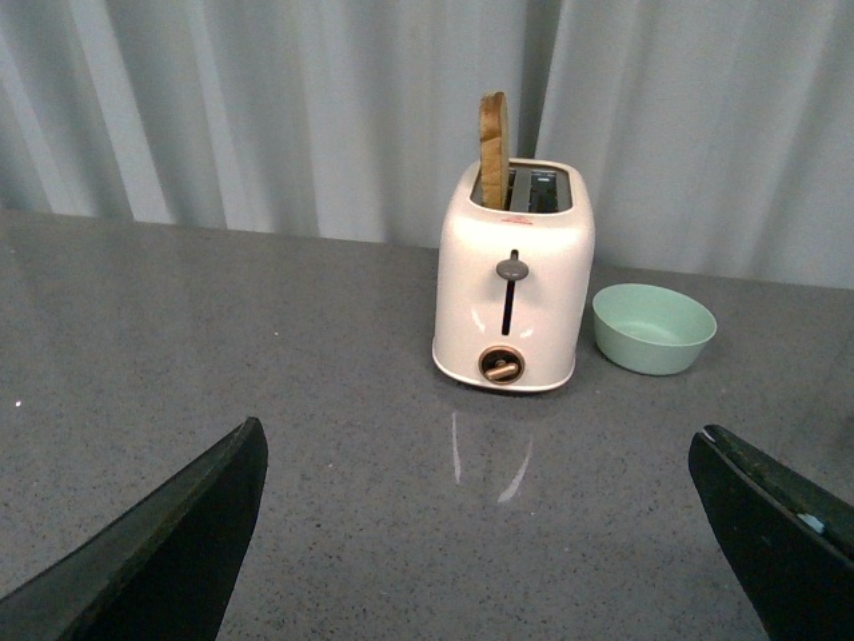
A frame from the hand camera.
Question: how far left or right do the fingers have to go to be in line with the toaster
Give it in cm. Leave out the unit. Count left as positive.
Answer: -5.6

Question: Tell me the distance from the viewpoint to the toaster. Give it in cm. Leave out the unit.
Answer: 38.9

